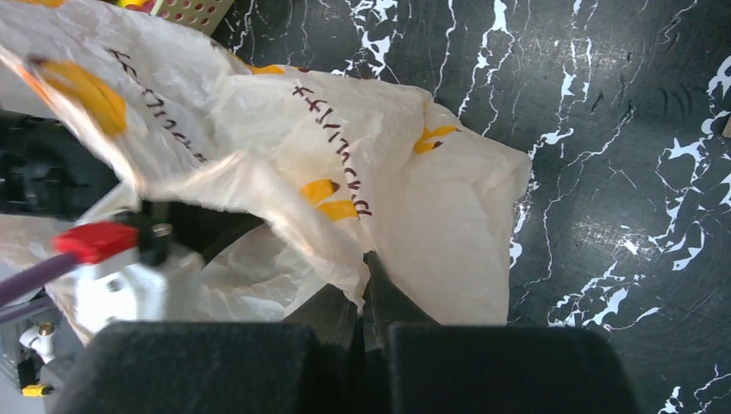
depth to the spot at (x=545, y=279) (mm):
317
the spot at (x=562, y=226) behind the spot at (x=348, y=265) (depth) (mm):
191
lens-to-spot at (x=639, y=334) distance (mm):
296
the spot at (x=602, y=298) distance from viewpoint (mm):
302
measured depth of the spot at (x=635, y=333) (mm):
297
